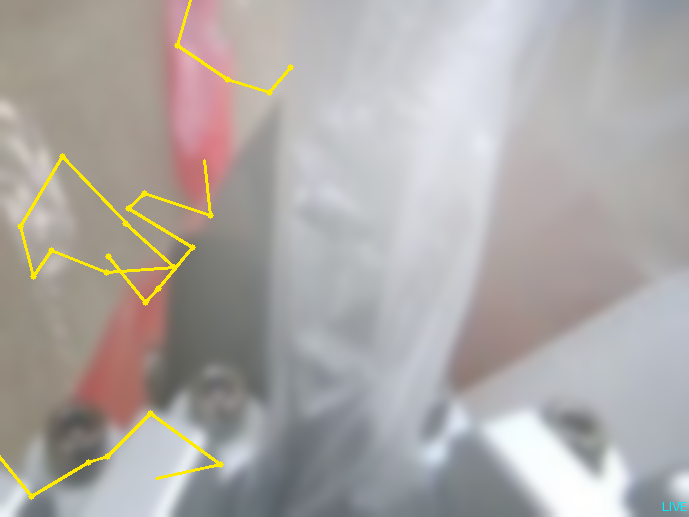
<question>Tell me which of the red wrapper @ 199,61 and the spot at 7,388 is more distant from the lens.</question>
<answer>The red wrapper @ 199,61 is further away.</answer>
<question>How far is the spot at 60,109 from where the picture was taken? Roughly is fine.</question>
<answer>The camera is 53 cm from the spot at 60,109.</answer>
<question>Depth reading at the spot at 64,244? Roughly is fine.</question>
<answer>Approximately 49 cm.</answer>
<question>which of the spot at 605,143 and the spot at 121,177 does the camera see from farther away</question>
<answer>The spot at 121,177, I'd say.</answer>
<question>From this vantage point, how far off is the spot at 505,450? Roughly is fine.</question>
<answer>Depth: 9 cm.</answer>
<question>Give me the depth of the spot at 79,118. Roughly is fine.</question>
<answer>It's about 53 cm away.</answer>
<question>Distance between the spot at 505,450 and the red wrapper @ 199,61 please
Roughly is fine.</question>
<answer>approx 50 cm</answer>
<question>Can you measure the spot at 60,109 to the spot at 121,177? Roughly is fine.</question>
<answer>Estimated: 7 cm.</answer>
